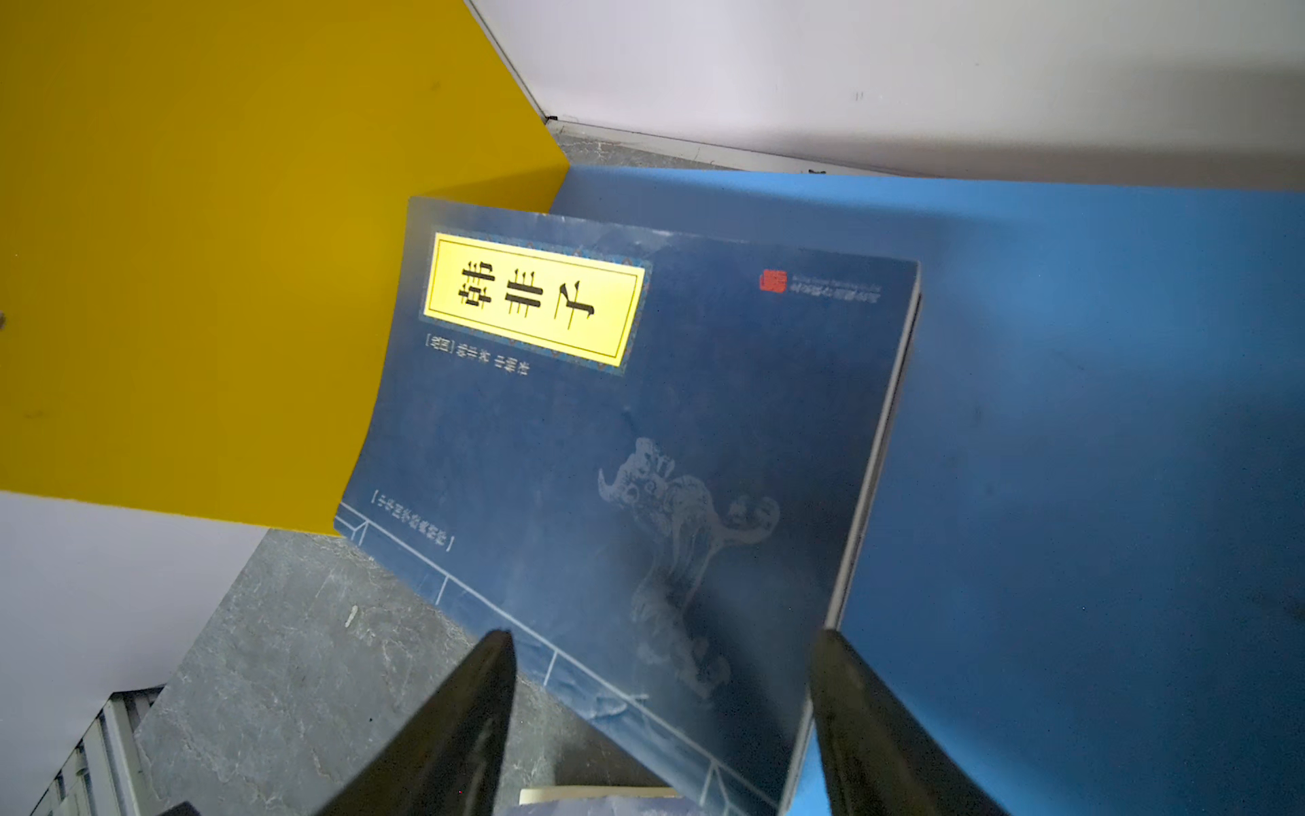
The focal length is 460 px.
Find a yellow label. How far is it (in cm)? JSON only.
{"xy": [554, 301], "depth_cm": 13.7}
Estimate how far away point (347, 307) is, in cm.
17.0
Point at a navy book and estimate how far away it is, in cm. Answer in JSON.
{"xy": [622, 454], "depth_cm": 11.7}
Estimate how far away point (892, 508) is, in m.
0.138
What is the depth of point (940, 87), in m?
0.295
